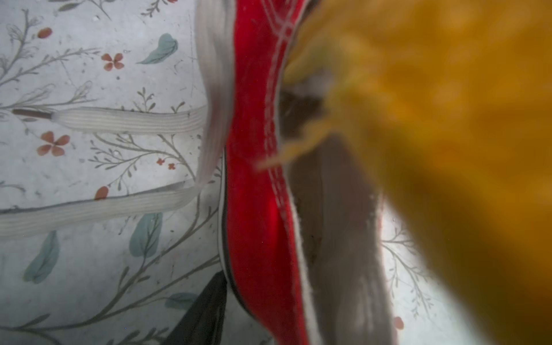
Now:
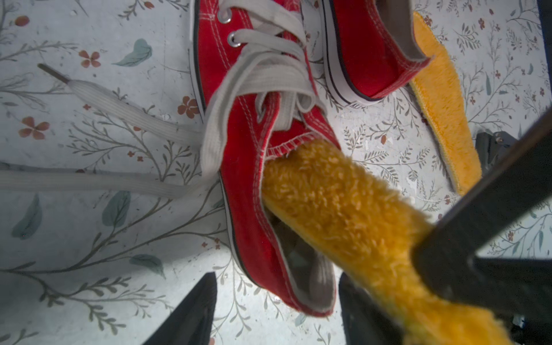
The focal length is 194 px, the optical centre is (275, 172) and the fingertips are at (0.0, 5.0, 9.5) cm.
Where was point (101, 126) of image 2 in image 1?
[126, 133]
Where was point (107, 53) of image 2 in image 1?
[130, 53]
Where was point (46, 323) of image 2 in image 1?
out of view
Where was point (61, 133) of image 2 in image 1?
[82, 146]
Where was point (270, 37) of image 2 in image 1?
out of view
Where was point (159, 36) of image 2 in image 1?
[184, 29]
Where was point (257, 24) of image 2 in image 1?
out of view
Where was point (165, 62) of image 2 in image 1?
[192, 54]
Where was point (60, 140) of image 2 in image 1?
[81, 154]
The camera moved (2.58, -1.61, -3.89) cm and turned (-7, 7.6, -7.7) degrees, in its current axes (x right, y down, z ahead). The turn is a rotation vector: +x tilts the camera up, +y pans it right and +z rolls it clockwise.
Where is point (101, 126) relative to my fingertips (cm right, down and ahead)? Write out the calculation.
In image 1: (126, 133)
Lens distortion: small
Without the rotation = (126, 133) rotated by (7, -7.6, 7.7) degrees = (82, 76)
Parallax in y = 76 - 126 = -50 px
Pixels from centre = 76 - 172 = -96 px
Depth = (focal length × move down - pixels from centre × move ahead) / parallax = (194 × (-1.61) - (-96) × (-3.89)) / (-50) = (-312.34 - 373.44) / (-50) = -685.78 / (-50) = 13.7 cm
Right of the camera = (x - centre x) × depth / focal length = (101 - 275) × 13.7 / 194 = -12.3 cm
Down from the camera = (y - centre y) × depth / focal length = (126 - 172) × 13.7 / 194 = -3.2 cm
From the fingertips = (right, down, depth) - fingertips = (-12.3, -3.2, 13.7) - (0.0, 5.0, 9.5) = (-12.3, -8.2, 4.2) cm
Would the fingertips close on that exact spot? no
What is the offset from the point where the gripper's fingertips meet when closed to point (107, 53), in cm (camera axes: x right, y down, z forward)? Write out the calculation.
In image 1: (130, 53)
Lens distortion: small
Without the rotation = (130, 53) rotated by (7, -7.6, 7.7) degrees = (91, -26)
Parallax in y = -26 - 53 = -79 px
Pixels from centre = -26 - 172 = -198 px
Depth = (focal length × move down - pixels from centre × move ahead) / parallax = (194 × (-1.61) - (-198) × (-3.89)) / (-79) = (-312.34 - 770.22) / (-79) = -1082.56 / (-79) = 13.7 cm
Right of the camera ≈ -12.0 cm
Down from the camera ≈ -7.9 cm
From the fingertips = (right, down, depth) - fingertips = (-12.0, -7.9, 13.7) - (0.0, 5.0, 9.5) = (-12.0, -12.9, 4.2) cm
Would the fingertips close on that exact spot? no
